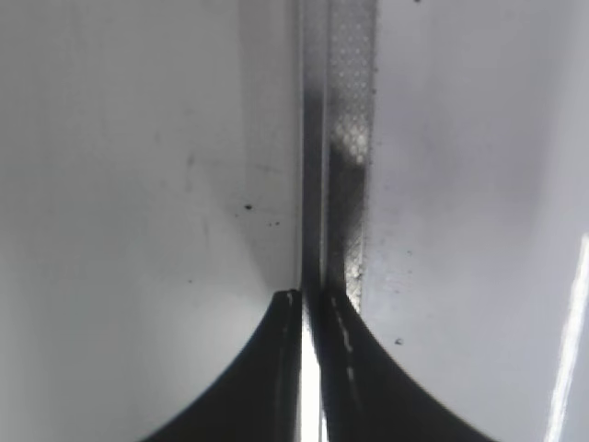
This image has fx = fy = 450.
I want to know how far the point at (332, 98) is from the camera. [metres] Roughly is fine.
Approximately 0.10 metres

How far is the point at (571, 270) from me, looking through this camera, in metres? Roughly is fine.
Approximately 0.12 metres

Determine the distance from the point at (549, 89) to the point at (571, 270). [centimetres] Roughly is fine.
Approximately 5 centimetres

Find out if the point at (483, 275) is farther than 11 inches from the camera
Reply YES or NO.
NO

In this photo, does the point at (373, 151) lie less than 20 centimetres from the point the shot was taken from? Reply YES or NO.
YES

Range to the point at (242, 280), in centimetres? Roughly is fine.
Approximately 12 centimetres

